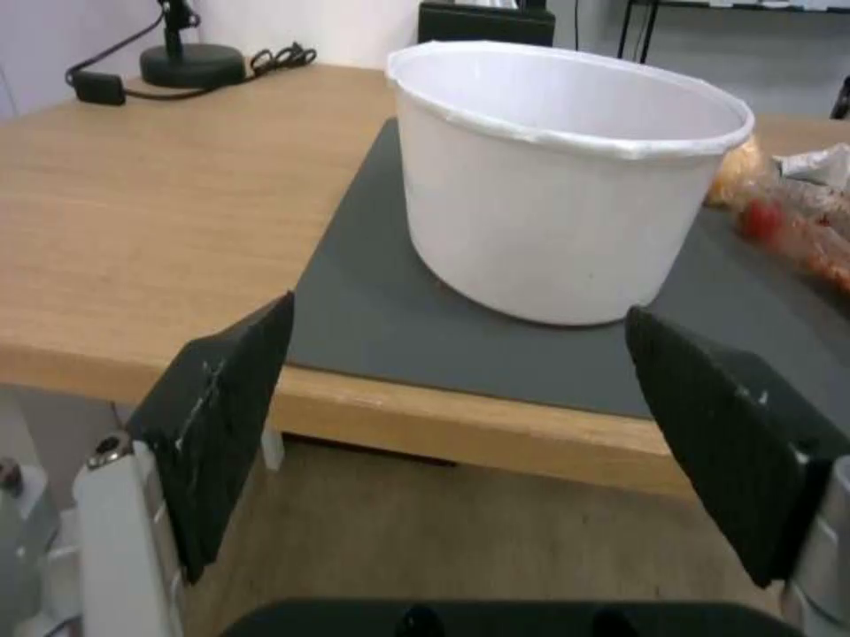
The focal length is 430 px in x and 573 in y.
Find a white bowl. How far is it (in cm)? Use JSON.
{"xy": [559, 166], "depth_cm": 20.9}
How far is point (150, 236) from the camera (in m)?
0.318
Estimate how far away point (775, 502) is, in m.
0.075
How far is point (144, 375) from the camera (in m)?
0.233
